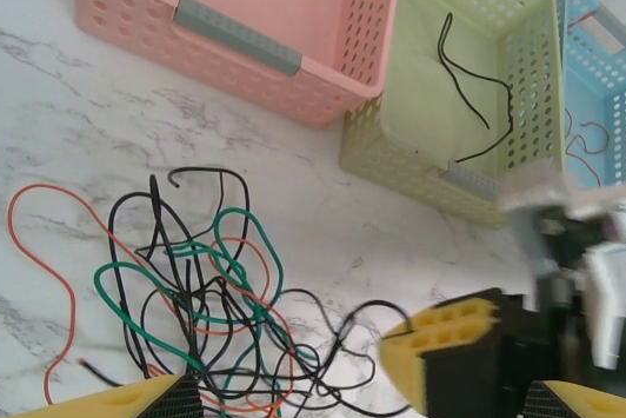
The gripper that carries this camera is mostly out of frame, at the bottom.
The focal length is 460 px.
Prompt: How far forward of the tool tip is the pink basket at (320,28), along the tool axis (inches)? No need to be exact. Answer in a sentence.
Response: Along where the gripper points, the separation between its tips and the pink basket at (320,28) is 16 in.

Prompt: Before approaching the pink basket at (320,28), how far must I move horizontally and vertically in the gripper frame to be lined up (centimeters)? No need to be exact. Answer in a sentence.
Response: In the tool frame, pointing the fingers straight at the pink basket at (320,28) calls for a shift of 4 cm to the left and 5 cm up.

